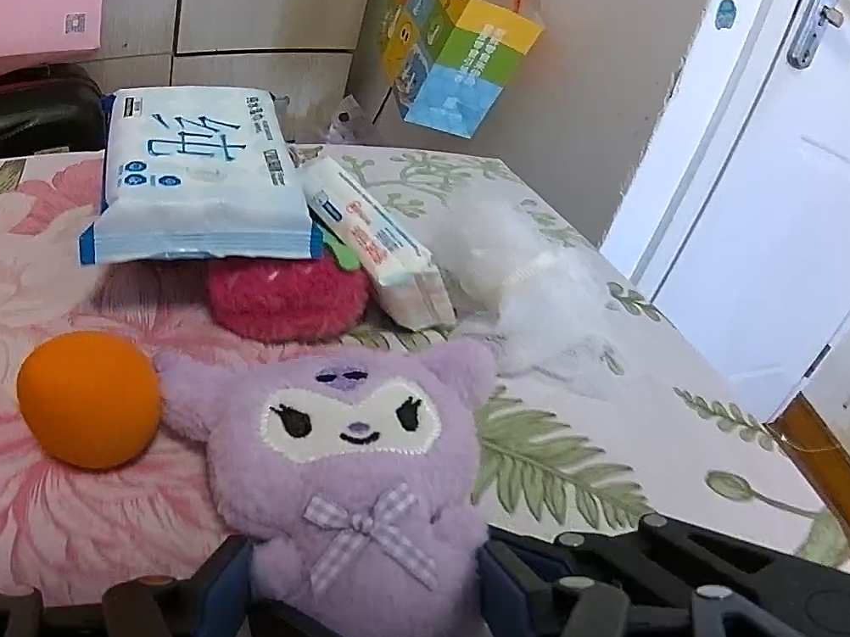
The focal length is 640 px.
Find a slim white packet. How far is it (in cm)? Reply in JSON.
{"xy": [379, 248], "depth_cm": 23.1}
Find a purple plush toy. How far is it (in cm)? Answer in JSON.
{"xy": [354, 477], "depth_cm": 15.1}
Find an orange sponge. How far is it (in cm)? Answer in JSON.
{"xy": [88, 400], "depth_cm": 15.9}
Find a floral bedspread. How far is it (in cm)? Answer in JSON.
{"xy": [14, 494], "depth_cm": 17.0}
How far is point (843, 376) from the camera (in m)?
1.21
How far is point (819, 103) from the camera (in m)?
0.60
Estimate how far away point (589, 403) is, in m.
0.26
